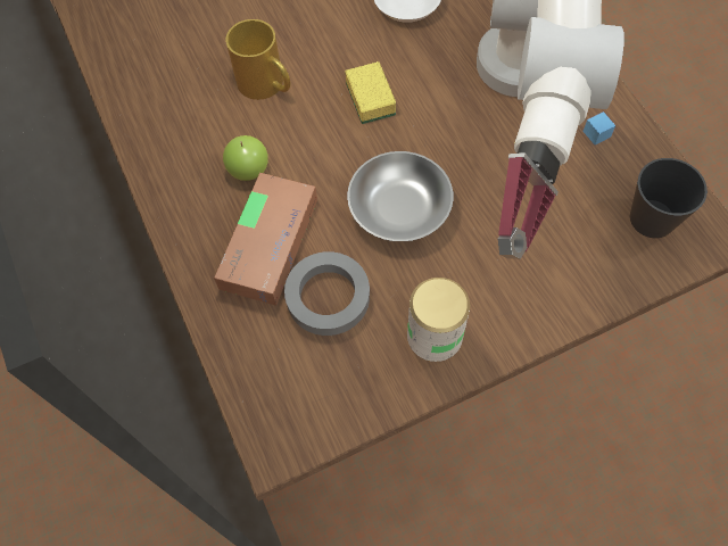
Q: Guess how far the block at column 598, row 127 is from the lens. In millimetres, please.
A: 1158 mm
Q: At what distance from the camera does the nut at column 513, row 245 appear? In millimetres, please.
A: 881 mm
Q: What's the camera's distance to the spot at pixel column 509, row 66? In millimetres, please.
A: 1205 mm
Q: what is distance of the cup at column 667, row 195 to the camera
In millimetres, please.
A: 1113 mm
Q: What depth would a depth sensor at the camera report for the bowl at column 399, row 196? In millimetres, please.
A: 1143 mm
